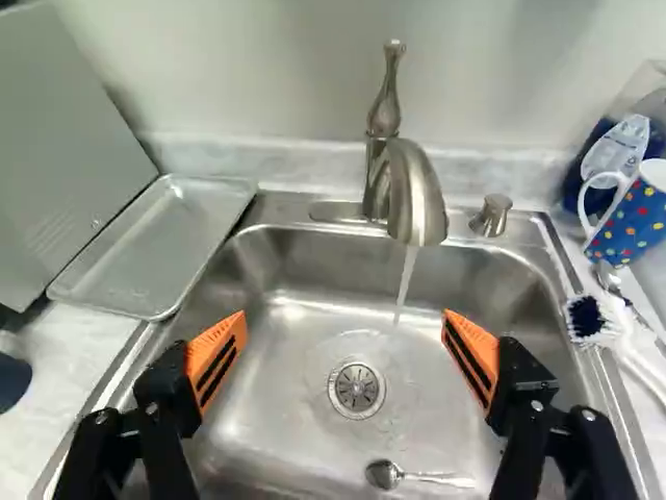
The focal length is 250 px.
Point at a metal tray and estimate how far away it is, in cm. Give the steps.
Pixel: (157, 250)
Endpoints: (100, 309), (230, 179)
Size in the image = √((230 − 100)² + (309 − 179)²) = 184 px
Real size ≈ 32.0 cm
Depth = focal length × real size ÷ size in the image = 250 × 32.0 ÷ 184 = 43.5 cm
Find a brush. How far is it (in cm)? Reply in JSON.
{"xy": [598, 318], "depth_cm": 28.6}
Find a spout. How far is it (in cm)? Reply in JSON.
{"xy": [416, 202], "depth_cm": 20.6}
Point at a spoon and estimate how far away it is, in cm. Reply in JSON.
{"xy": [386, 475], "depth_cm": 40.3}
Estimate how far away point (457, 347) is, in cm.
15.9
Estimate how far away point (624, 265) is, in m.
0.361
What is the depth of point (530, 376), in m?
0.110
